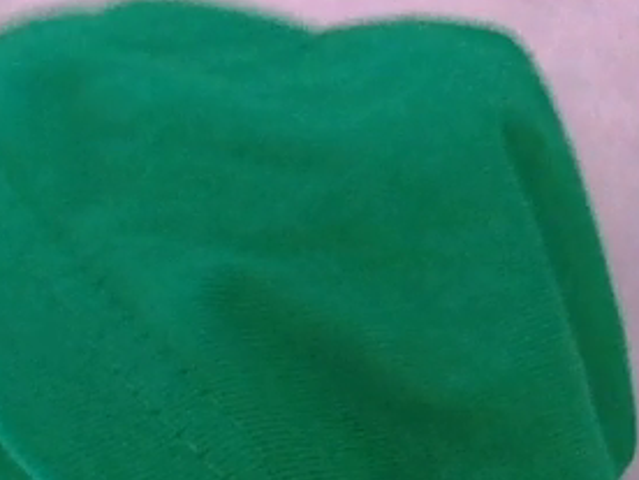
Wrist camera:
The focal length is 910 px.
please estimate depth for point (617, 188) Along the camera's viewing axis, point (617, 188) is 24.2 centimeters out.
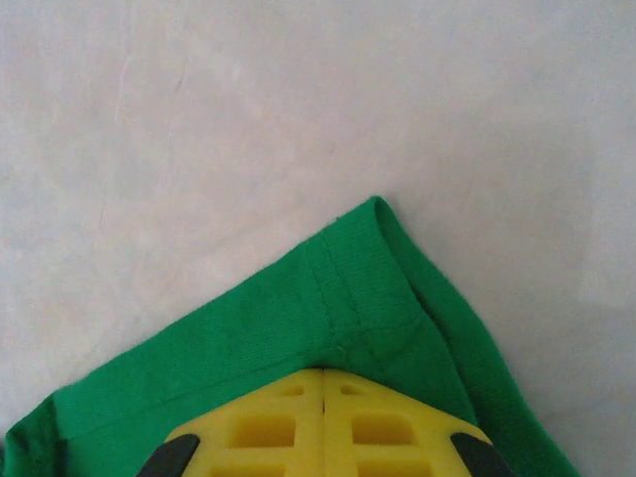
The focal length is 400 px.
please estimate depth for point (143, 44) Along the camera's viewing axis, point (143, 44) is 10.4 centimeters out.
